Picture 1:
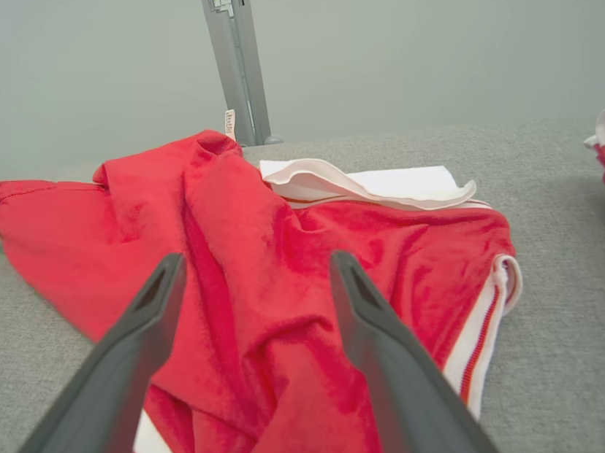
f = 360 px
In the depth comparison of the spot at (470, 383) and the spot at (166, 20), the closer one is the spot at (470, 383).
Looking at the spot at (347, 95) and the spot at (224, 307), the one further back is the spot at (347, 95).
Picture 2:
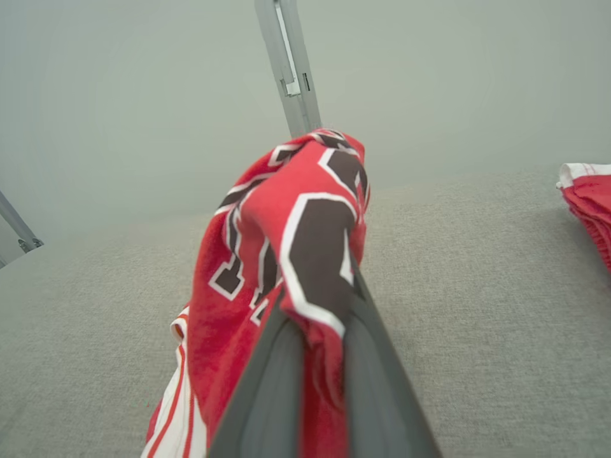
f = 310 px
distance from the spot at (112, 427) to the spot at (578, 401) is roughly 296 millimetres
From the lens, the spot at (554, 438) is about 151 millimetres away.
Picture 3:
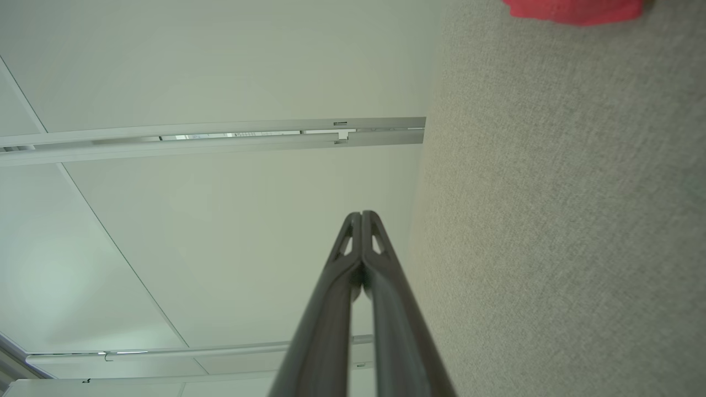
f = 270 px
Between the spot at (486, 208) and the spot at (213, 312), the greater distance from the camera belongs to the spot at (213, 312).
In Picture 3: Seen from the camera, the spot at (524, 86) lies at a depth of 180 millimetres.
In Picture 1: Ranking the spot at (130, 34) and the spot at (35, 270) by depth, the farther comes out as the spot at (130, 34).
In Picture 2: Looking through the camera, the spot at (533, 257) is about 250 millimetres away.
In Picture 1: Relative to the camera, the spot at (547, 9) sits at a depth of 516 millimetres.
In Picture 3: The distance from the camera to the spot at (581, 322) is 145 millimetres.
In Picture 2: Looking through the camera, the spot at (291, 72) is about 600 millimetres away.
